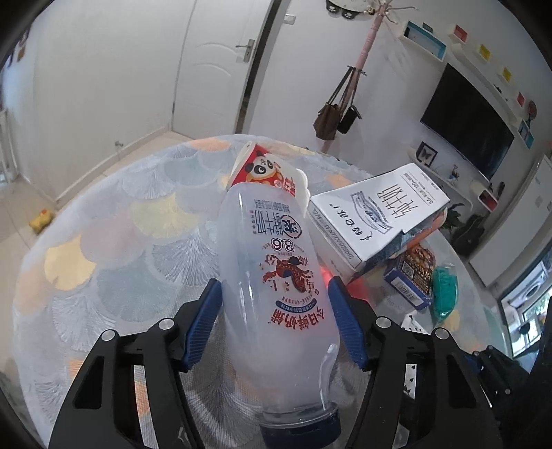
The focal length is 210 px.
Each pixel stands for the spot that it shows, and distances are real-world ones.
* **Euclidean distance point (295, 104) to point (131, 209):** 167.2 cm
* **point (298, 182) depth value:** 20.2 cm
* **more distant: point (347, 364) or point (128, 137):** point (128, 137)
* **farther of point (295, 104) and point (352, 392):** point (295, 104)
* **point (131, 209) z distance from camera:** 15.4 cm
* **distance point (128, 137) to point (347, 364):** 197.2 cm
* **point (277, 191) distance to camera:** 14.3 cm
